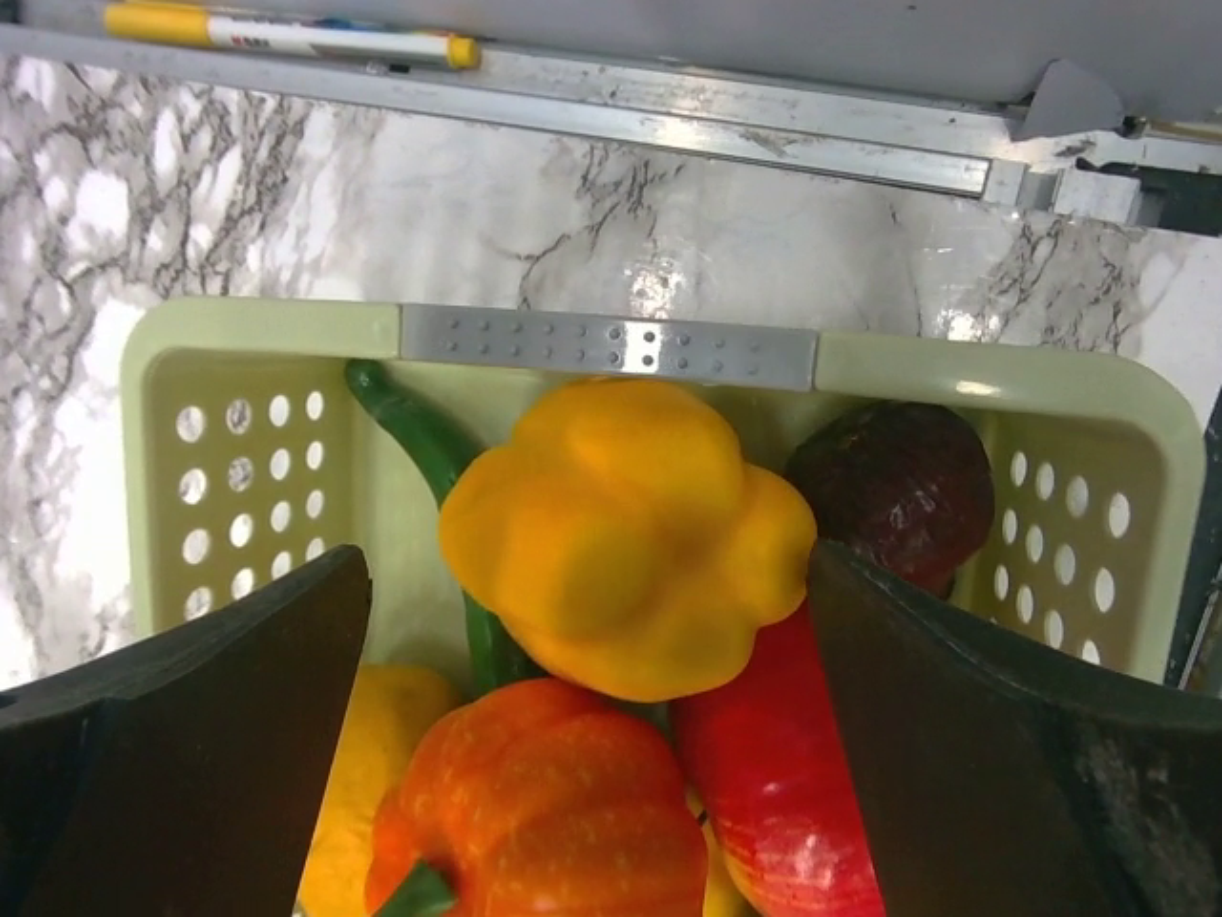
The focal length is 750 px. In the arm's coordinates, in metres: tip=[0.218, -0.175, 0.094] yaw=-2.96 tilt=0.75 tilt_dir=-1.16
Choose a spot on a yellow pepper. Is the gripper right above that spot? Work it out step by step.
Yellow pepper: at (621, 526)
Going straight down, the gripper lands at: (585, 561)
Gap right in the image ≈ 0.009 m
Gap up in the image ≈ 0.010 m
Image right, in the arm's axes = (cos(yaw), sin(yaw)) = (cos(-2.96), sin(-2.96)) = (-0.984, -0.181)
Image up, in the arm's axes = (-sin(yaw), cos(yaw)) = (0.181, -0.984)
Move = gap right × image right + gap up × image up = 0.009 × (-0.984, -0.181) + 0.010 × (0.181, -0.984) = (-0.007, -0.011) m
Goal = tip + move = (0.218, -0.175) + (-0.007, -0.011) = (0.211, -0.186) m
Length of the move = √((-0.007)² + (-0.011)²) = 0.013 m
Lined up (within 0.02 m)? 0.013 < 0.02, so yes
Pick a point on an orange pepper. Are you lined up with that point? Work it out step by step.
Orange pepper: at (545, 805)
Going straight down, the gripper lands at: (585, 561)
Gap right in the image ≈ -0.006 m
Gap up in the image ≈ -0.046 m
Image right, in the arm's axes = (cos(yaw), sin(yaw)) = (cos(-2.96), sin(-2.96)) = (-0.984, -0.181)
Image up, in the arm's axes = (-sin(yaw), cos(yaw)) = (0.181, -0.984)
Move = gap right × image right + gap up × image up = -0.006 × (-0.984, -0.181) + (-0.046) × (0.181, -0.984) = (-0.002, 0.046) m
Goal = tip + move = (0.218, -0.175) + (-0.002, 0.046) = (0.216, -0.129) m
Length of the move = √((-0.002)² + 0.046²) = 0.046 m
Lined up (within 0.02 m)? 0.046 ≥ 0.02, so no
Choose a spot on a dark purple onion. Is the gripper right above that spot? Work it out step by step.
Dark purple onion: at (898, 488)
Going straight down, the gripper lands at: (585, 561)
Gap right in the image ≈ 0.063 m
Gap up in the image ≈ 0.011 m
Image right, in the arm's axes = (cos(yaw), sin(yaw)) = (cos(-2.96), sin(-2.96)) = (-0.984, -0.181)
Image up, in the arm's axes = (-sin(yaw), cos(yaw)) = (0.181, -0.984)
Move = gap right × image right + gap up × image up = 0.063 × (-0.984, -0.181) + 0.011 × (0.181, -0.984) = (-0.060, -0.022) m
Goal = tip + move = (0.218, -0.175) + (-0.060, -0.022) = (0.158, -0.197) m
Length of the move = √((-0.060)² + (-0.022)²) = 0.064 m
Lined up (within 0.02 m)? 0.064 ≥ 0.02, so no
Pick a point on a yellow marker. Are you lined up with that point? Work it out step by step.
Yellow marker: at (289, 31)
Going straight down, the gripper lands at: (585, 561)
Gap right in the image ≈ -0.131 m
Gap up in the image ≈ 0.154 m
Image right, in the arm's axes = (cos(yaw), sin(yaw)) = (cos(-2.96), sin(-2.96)) = (-0.984, -0.181)
Image up, in the arm's axes = (-sin(yaw), cos(yaw)) = (0.181, -0.984)
Move = gap right × image right + gap up × image up = -0.131 × (-0.984, -0.181) + 0.154 × (0.181, -0.984) = (0.157, -0.128) m
Goal = tip + move = (0.218, -0.175) + (0.157, -0.128) = (0.375, -0.303) m
Length of the move = √(0.157² + (-0.128)²) = 0.203 m
Lined up (within 0.02 m)? 0.203 ≥ 0.02, so no
